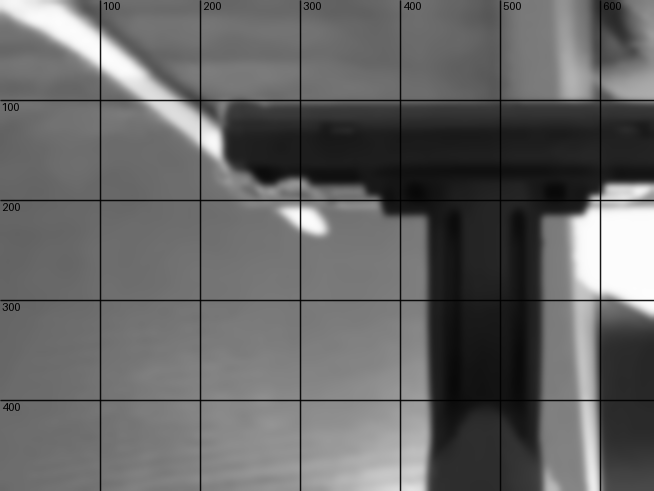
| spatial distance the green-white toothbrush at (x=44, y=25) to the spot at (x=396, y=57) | 12.1cm |
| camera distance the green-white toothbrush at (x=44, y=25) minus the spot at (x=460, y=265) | 23.8cm |
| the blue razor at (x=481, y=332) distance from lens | 7.8cm |
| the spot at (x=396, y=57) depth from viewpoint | 31.9cm |
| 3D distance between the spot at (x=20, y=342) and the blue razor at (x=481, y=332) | 28.1cm |
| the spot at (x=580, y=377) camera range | 24.2cm |
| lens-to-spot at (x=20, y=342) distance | 33.0cm |
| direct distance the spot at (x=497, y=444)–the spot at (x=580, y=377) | 17.8cm |
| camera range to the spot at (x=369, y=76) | 32.0cm |
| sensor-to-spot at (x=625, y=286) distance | 29.7cm |
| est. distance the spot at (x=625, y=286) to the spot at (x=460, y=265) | 23.8cm |
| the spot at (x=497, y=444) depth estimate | 7.5cm |
